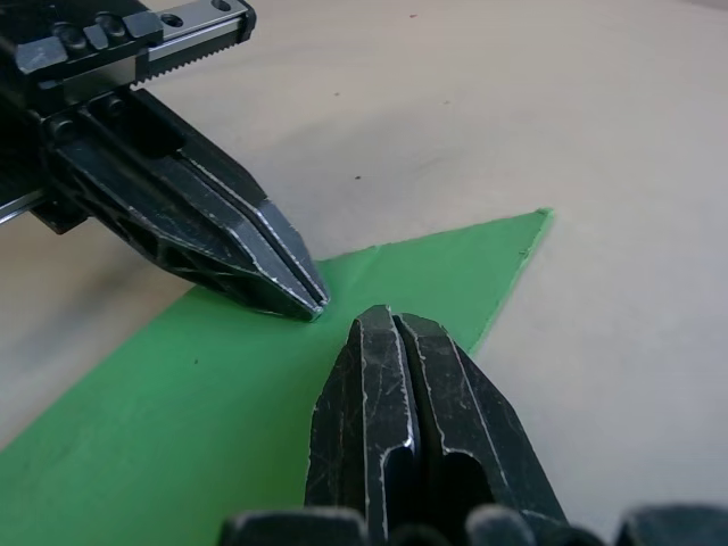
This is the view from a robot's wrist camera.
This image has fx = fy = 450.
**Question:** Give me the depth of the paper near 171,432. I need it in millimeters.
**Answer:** 98 mm

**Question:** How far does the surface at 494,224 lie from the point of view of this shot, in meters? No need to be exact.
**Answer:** 0.13 m

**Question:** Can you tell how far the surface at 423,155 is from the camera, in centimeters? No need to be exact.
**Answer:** 15 cm

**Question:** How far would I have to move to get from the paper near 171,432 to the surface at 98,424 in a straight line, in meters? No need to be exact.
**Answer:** 0.02 m

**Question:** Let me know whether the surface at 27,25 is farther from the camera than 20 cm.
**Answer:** no

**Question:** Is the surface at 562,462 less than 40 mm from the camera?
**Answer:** no

